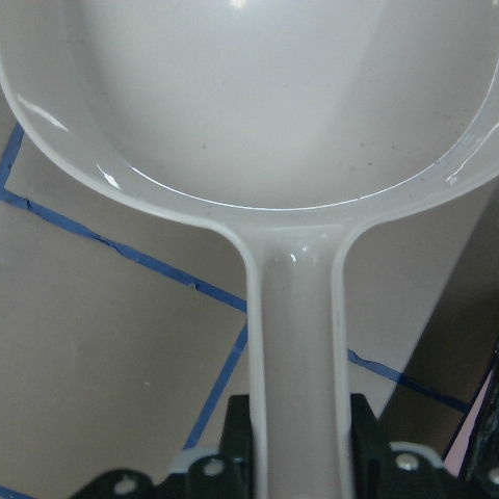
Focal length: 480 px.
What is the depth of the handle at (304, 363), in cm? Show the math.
Actual size ≈ 2.9 cm
Opposite edges: (249, 365), (346, 362)
Size in pixels = √((346 − 249)² + (365 − 362)²) = 97 px
Depth = focal length × actual size / size in pixels = 480 × 2.9 / 97 = 14.4 cm
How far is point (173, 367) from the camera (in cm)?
42.5
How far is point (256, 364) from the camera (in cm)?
14.3
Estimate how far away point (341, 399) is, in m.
0.14
